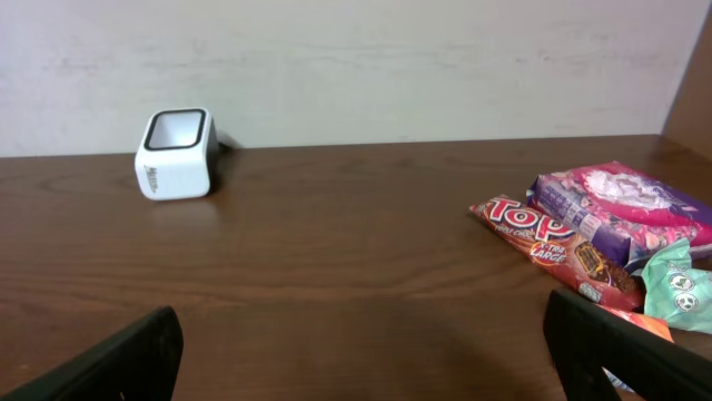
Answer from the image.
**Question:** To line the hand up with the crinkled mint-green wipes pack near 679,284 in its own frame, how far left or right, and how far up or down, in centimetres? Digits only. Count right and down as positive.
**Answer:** (+24.4, +9.9)

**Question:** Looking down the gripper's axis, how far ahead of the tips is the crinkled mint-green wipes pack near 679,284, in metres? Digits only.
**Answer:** 0.148

